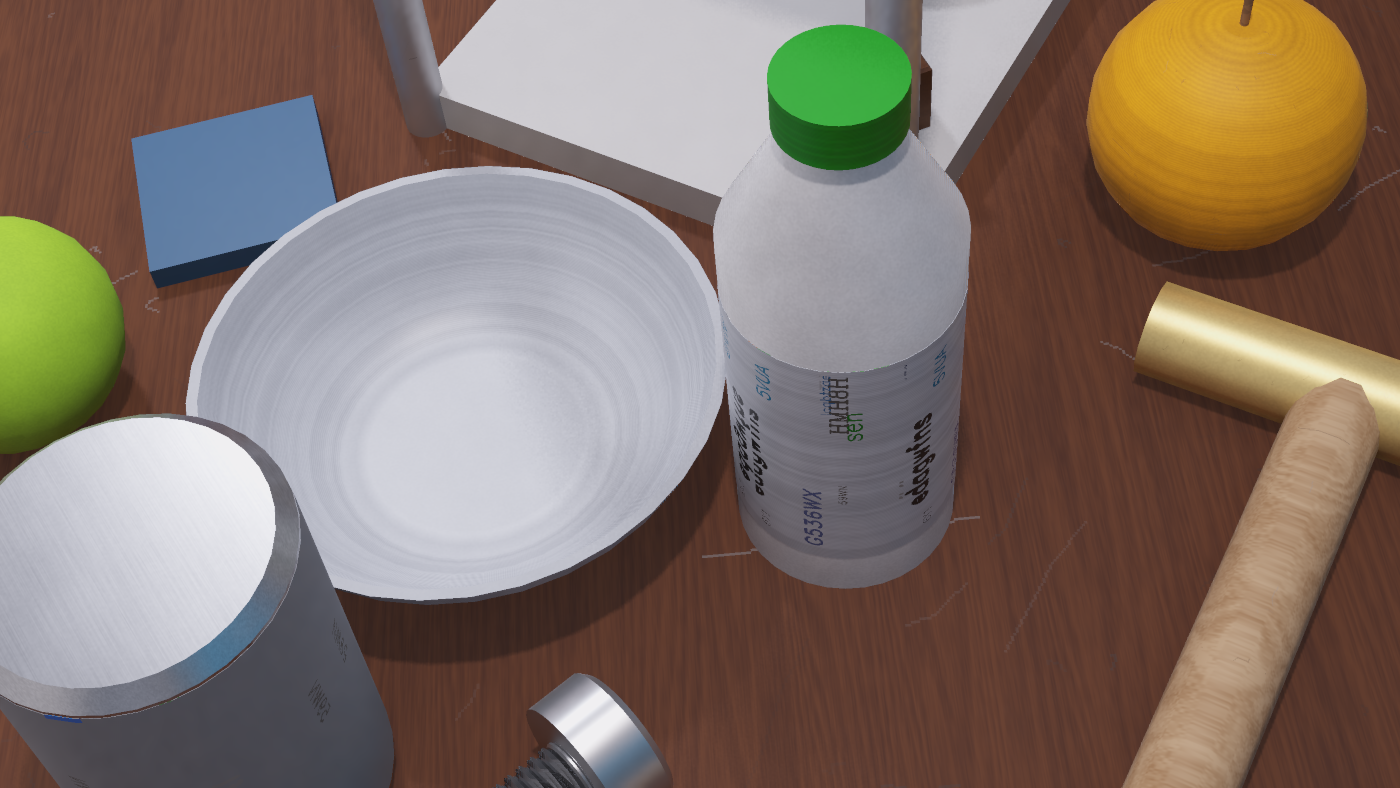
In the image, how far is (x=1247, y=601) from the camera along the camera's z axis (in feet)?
1.54

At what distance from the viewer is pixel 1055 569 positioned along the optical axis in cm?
50.8

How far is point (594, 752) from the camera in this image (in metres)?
0.45

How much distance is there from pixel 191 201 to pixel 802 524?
0.766ft

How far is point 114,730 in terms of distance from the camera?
0.39 m

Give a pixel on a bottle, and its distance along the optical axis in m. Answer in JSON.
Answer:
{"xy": [843, 318], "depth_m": 0.420}

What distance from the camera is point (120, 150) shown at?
626 millimetres

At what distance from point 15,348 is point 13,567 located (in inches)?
5.08

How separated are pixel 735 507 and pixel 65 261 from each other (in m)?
0.20

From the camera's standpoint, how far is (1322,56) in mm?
522

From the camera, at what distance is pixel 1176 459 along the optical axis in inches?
20.72

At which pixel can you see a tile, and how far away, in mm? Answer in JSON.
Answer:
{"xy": [229, 188], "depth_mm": 601}

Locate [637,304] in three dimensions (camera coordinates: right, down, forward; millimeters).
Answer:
(-18, -25, 547)

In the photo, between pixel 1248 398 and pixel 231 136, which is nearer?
pixel 1248 398

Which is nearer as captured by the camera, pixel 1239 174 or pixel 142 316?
pixel 1239 174

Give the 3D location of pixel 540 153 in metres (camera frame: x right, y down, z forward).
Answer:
(-0.050, -0.075, 0.606)

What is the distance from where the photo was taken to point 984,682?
0.49 m

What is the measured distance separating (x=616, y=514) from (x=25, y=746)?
0.536 ft

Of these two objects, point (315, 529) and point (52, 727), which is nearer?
point (52, 727)
